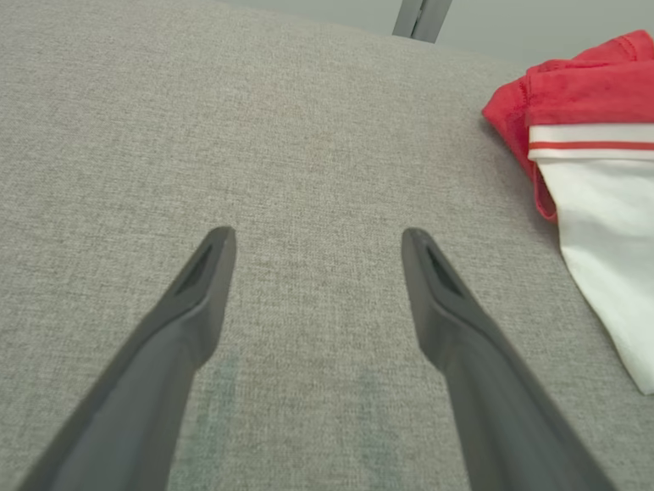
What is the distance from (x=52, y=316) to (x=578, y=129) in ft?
0.762

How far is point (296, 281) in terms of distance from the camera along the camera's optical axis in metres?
0.161

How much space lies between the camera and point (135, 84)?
0.716 feet

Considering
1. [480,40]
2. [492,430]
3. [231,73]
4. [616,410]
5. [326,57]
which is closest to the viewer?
[492,430]

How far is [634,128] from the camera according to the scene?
0.619 ft

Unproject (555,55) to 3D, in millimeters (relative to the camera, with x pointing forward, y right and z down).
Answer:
(690, 388, -322)

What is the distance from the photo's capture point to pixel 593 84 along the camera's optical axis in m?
0.197

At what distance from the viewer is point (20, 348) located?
0.410 feet

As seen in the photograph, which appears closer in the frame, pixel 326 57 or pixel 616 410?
pixel 616 410

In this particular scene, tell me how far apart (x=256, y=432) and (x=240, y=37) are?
0.261 m

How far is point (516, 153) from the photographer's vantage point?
0.236 metres

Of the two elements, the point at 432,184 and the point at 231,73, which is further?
the point at 231,73

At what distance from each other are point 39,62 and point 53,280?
15.4 centimetres

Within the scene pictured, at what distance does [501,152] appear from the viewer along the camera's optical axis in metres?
0.248

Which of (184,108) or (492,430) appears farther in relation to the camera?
(184,108)

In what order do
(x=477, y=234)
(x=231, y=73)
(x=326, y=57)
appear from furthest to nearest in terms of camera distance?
(x=326, y=57) → (x=231, y=73) → (x=477, y=234)

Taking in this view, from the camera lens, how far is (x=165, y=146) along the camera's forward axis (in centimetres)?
19.1

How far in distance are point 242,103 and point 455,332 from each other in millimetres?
190

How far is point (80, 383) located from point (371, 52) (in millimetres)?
296

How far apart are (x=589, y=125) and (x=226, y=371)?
0.193 m

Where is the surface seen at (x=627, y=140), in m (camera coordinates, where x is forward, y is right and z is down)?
(0.189, 0.137, -0.048)

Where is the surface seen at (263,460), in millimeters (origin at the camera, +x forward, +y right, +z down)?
(124, -19, 63)

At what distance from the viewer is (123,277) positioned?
0.146m
